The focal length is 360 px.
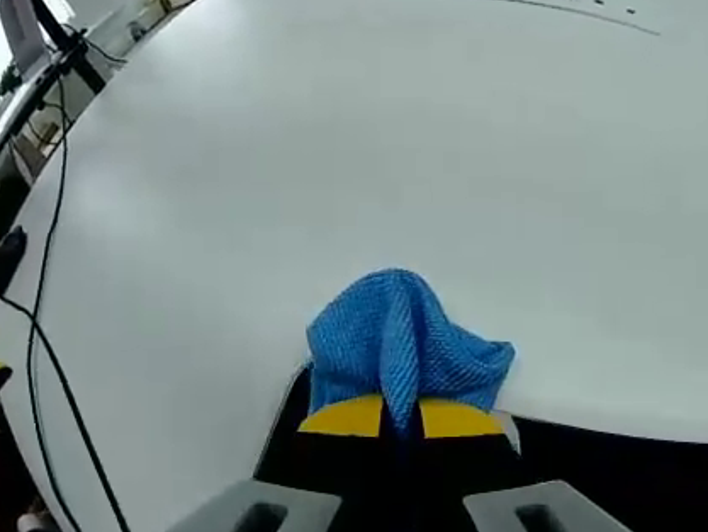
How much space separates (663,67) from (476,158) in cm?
20.6

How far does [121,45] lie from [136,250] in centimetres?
469.9

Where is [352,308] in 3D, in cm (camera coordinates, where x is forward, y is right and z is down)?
(12.5, -0.1, 1.5)

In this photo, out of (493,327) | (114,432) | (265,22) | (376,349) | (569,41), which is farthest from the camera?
(265,22)

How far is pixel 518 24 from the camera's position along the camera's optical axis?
0.747ft

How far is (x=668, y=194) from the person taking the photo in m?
0.137

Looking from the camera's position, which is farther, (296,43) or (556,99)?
(296,43)

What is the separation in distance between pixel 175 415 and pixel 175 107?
28.6 centimetres

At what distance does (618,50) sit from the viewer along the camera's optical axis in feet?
0.623

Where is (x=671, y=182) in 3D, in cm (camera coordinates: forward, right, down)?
(13.8, 17.8, -4.3)

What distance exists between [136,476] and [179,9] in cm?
477.3

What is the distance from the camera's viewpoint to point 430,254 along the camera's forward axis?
0.164 m

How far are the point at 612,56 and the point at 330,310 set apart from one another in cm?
27.9

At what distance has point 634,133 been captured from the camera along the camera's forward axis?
15.8cm

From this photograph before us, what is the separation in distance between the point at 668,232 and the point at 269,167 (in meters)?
0.237

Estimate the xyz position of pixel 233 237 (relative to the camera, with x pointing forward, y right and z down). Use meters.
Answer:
(0.202, -0.071, -0.016)

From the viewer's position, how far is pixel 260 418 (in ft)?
0.496

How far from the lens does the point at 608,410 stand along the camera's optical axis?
4.32 inches

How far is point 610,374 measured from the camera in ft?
0.381

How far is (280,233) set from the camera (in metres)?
0.193

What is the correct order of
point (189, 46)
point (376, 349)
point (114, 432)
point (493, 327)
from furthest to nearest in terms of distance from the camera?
point (189, 46) → point (114, 432) → point (493, 327) → point (376, 349)

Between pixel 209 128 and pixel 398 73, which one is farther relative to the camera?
pixel 209 128

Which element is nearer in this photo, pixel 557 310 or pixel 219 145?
pixel 557 310
